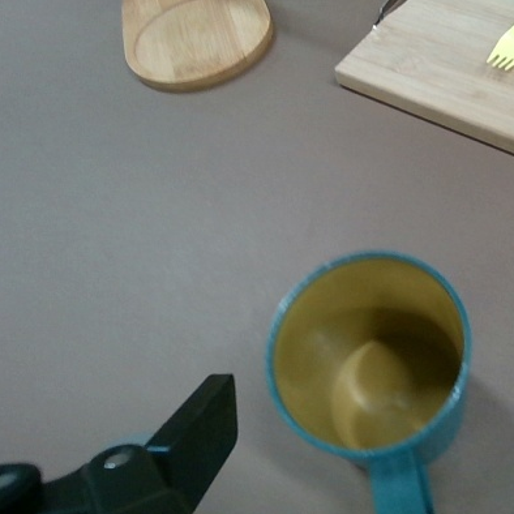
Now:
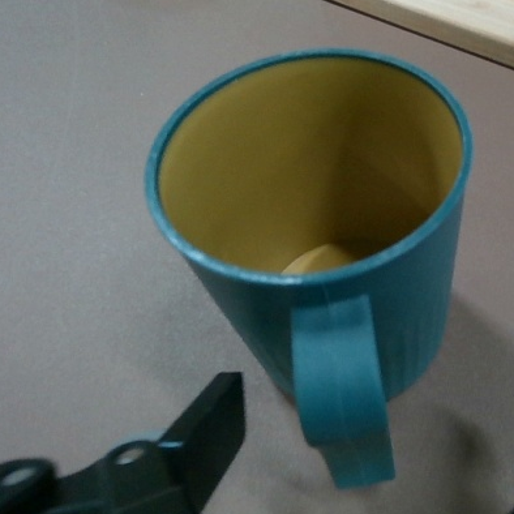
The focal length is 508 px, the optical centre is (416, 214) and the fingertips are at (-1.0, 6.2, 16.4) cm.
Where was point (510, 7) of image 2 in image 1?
[505, 94]
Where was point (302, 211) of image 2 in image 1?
[352, 329]
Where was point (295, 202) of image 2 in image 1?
[347, 327]
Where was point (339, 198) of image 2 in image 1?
[379, 317]
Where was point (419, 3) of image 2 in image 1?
[427, 96]
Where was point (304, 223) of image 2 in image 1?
[353, 334]
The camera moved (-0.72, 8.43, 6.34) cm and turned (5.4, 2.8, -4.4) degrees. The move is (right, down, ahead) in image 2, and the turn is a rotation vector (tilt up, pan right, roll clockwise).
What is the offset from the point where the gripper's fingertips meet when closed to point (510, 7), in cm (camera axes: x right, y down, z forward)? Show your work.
In image 1: (505, 94)
Lens distortion: small
Without the rotation = (505, 94) rotated by (-5.4, -2.8, 4.4) degrees = (485, 150)
Disparity in y = 150 - 7 = 143 px
Pixels from centre = 150 - 214 = -64 px
Depth = (focal length * move down - pixels from centre * move ahead) / disparity = (508 * 8.43 - (-64) * 6.34) / 143 = (4282.44 - (-405.76)) / 143 = 4688.2 / 143 = 32.8 cm
Right of the camera = (x - centre x) * depth / focal length = (510 - 416) * 32.8 / 508 = 6.1 cm
Down from the camera = (y - centre y) * depth / focal length = (7 - 214) * 32.8 / 508 = -13.4 cm
From the fingertips = (right, down, depth) - fingertips = (6.1, -13.4, 32.8) - (-1.0, 6.2, 16.4) = (7.1, -19.6, 16.4) cm
Is that point where the fingertips would close? no
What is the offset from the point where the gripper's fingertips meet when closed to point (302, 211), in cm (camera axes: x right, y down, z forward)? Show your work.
In image 1: (352, 329)
Lens distortion: small
Without the rotation = (352, 329) rotated by (-5.4, -2.8, 4.4) degrees = (314, 375)
Disparity in y = 375 - 211 = 164 px
Pixels from centre = 375 - 214 = 161 px
Depth = (focal length * move down - pixels from centre * move ahead) / disparity = (508 * 8.43 - 161 * 6.34) / 164 = (4282.44 - 1020.74) / 164 = 3261.7 / 164 = 19.9 cm
Right of the camera = (x - centre x) * depth / focal length = (302 - 416) * 19.9 / 508 = -4.5 cm
Down from the camera = (y - centre y) * depth / focal length = (211 - 214) * 19.9 / 508 = -0.1 cm
From the fingertips = (right, down, depth) - fingertips = (-4.5, -0.1, 19.9) - (-1.0, 6.2, 16.4) = (-3.5, -6.3, 3.5) cm
Is that point where the fingertips would close? no
